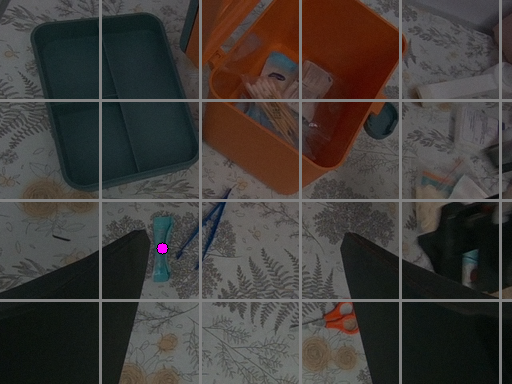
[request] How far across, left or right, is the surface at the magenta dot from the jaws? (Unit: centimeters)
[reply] left: 10.1 centimeters
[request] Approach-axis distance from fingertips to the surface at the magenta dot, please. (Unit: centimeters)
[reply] 12.7 centimeters
